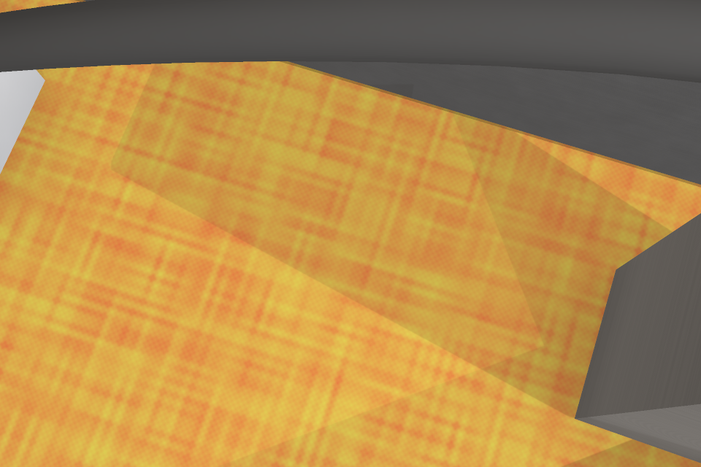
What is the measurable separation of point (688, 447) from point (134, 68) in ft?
0.82

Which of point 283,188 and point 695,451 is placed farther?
point 283,188

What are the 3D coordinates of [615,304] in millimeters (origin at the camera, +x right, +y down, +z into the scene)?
(95, 26, 296)

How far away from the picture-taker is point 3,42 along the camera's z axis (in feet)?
0.60

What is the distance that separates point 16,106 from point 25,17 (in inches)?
5.92

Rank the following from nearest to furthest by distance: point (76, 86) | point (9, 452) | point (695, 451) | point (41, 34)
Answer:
point (41, 34), point (695, 451), point (9, 452), point (76, 86)

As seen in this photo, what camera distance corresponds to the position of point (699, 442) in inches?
9.75

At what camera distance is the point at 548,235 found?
0.32m

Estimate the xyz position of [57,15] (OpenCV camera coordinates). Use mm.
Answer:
(-62, -46, 173)

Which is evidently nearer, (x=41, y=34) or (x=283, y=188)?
(x=41, y=34)

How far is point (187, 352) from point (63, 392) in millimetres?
47

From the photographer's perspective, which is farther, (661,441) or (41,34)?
(661,441)

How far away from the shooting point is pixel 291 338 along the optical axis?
308 mm

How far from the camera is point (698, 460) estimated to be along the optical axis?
0.953ft

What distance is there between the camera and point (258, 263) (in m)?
0.32

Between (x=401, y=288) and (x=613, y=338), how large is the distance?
78mm

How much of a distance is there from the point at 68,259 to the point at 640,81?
1.361 feet

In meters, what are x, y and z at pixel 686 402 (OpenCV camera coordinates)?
(0.081, 0.041, 0.198)

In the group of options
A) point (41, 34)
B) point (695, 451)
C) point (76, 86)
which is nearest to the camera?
point (41, 34)

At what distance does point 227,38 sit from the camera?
15.0 centimetres

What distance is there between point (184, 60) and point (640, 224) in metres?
0.21

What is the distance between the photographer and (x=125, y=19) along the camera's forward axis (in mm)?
161

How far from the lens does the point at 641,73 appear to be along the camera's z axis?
0.13 m
